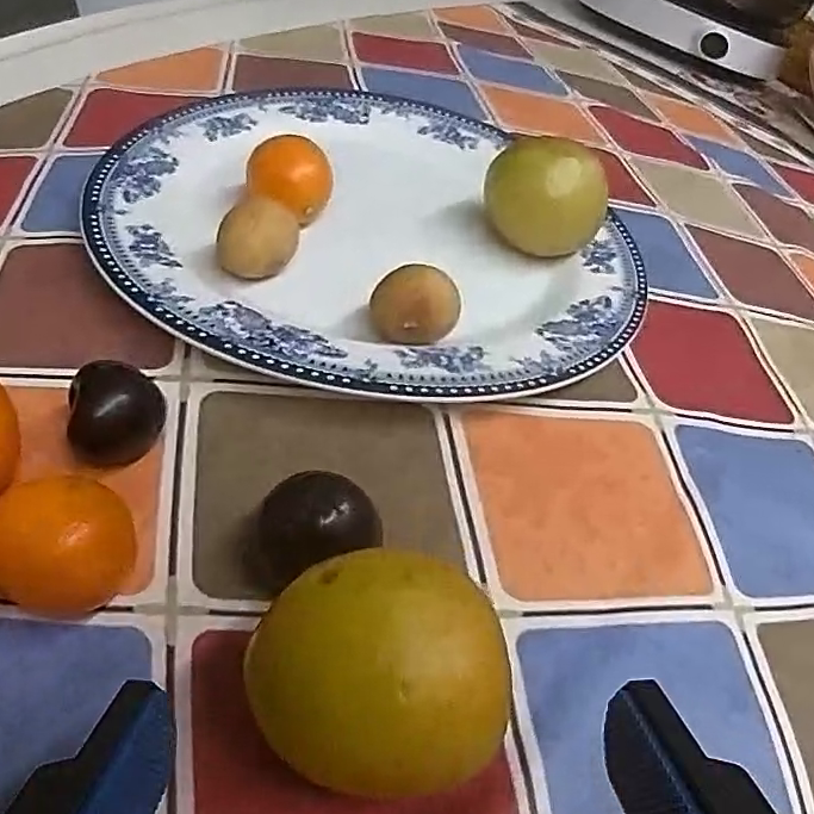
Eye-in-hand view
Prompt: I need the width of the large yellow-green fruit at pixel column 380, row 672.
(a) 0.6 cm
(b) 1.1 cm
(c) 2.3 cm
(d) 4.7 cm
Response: d

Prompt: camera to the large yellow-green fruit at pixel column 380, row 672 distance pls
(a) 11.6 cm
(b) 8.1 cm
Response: a

